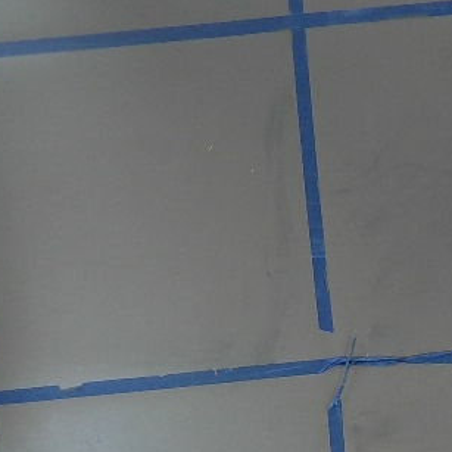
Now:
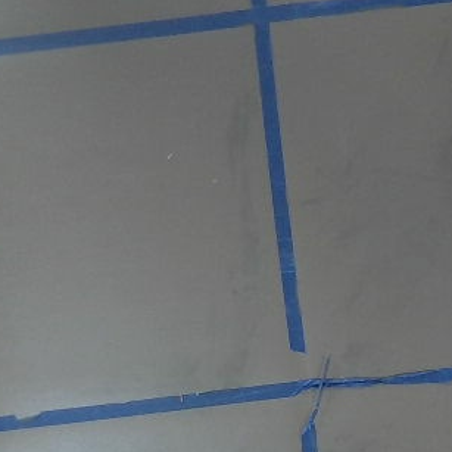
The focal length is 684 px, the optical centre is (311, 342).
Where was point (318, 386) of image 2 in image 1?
[345, 364]
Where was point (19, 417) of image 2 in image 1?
[63, 387]
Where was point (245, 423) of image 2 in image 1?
[275, 397]
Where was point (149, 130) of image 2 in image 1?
[193, 123]
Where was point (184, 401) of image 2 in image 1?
[218, 375]
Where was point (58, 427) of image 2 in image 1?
[99, 398]
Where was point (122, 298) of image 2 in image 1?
[164, 277]
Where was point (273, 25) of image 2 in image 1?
[308, 30]
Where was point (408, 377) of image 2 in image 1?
[428, 357]
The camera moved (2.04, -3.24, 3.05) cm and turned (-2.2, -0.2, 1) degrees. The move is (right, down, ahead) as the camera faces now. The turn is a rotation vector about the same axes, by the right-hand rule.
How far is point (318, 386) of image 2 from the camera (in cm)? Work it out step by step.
Match in image 1: (345, 364)
Lens distortion: small
With the camera's turn undone = (345, 364) rotated by (2.2, 0.2, -1) degrees = (348, 337)
Parallax in y = 337 − 386 = -49 px
Pixels from centre = 337 − 342 = -5 px
Depth = (focal length × move down − pixels from centre × move ahead) / parallax = (684 × (-3.24) − (-5) × 3.05) / (-49) = (-2216.16 − (-15.25)) / (-49) = -2200.91 / (-49) = 44.9 cm
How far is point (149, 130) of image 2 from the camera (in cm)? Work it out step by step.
Match in image 1: (193, 123)
Lens distortion: small
With the camera's turn undone = (193, 123) rotated by (2.2, 0.2, -1) degrees = (190, 96)
Parallax in x = 190 − 149 = 41 px
Pixels from centre = 190 − 311 = -121 px
Depth = (focal length × move right − pixels from centre × move ahead) / parallax = (684 × 2.04 − (-121) × 3.05) / 41 = (1395.36 − (-369.05)) / 41 = 1764.41 / 41 = 43.0 cm
